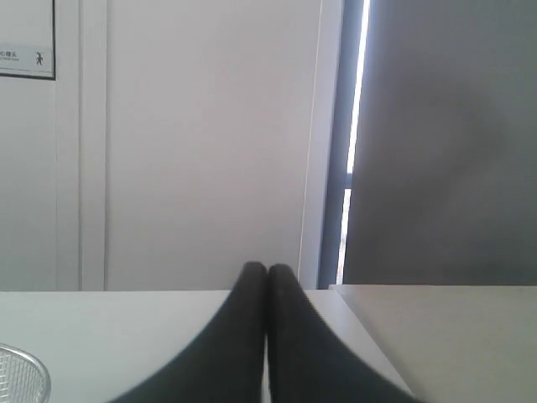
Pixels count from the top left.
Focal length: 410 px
Q: In image terms, is the basket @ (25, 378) left of the end effector?
A: Yes
Q: What's the remaining forward stroke to the basket? A rough figure will do. Don't use digits.
A: Nine inches
Q: Am I supposed to move up or down in my camera frame to point at the basket?
A: Down
